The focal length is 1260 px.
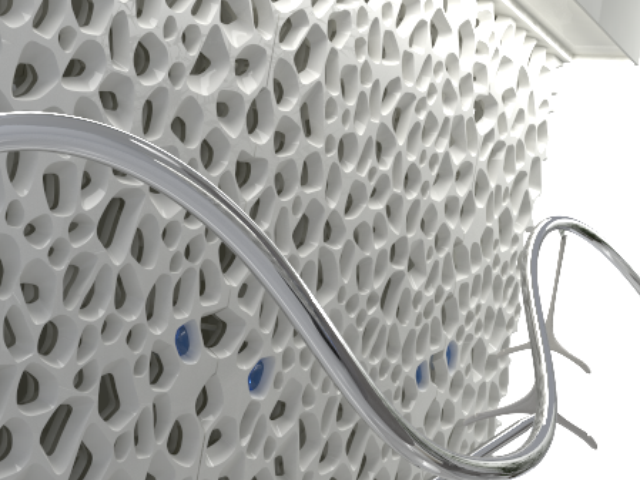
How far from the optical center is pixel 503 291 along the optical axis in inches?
272

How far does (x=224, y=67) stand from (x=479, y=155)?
2.40m

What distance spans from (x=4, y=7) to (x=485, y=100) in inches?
134

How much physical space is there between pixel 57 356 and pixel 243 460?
3.90 feet

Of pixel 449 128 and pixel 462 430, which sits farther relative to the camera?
pixel 462 430

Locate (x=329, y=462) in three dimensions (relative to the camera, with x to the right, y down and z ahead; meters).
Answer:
(0.04, 0.93, 5.31)

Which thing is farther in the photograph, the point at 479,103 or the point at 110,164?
the point at 479,103

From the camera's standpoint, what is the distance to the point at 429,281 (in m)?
6.01

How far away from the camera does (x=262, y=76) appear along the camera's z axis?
4432 mm

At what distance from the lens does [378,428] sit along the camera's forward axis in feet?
7.65

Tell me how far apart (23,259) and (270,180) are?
1.32 m

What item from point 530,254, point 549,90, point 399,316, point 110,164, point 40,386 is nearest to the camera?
point 110,164

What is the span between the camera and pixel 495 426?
6951 millimetres

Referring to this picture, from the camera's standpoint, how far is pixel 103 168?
12.2 ft

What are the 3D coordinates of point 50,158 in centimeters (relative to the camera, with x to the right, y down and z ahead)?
(-75, -23, 348)

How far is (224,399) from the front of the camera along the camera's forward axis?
445cm

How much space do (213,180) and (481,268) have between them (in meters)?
2.56

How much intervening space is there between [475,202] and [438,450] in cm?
388

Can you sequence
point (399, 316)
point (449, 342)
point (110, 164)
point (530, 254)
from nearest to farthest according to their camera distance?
point (110, 164) → point (530, 254) → point (399, 316) → point (449, 342)

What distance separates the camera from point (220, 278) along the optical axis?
4.34 metres

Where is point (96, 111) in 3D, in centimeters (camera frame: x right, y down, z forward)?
(-65, -37, 365)

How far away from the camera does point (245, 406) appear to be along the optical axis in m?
4.59

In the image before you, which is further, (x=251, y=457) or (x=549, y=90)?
(x=549, y=90)
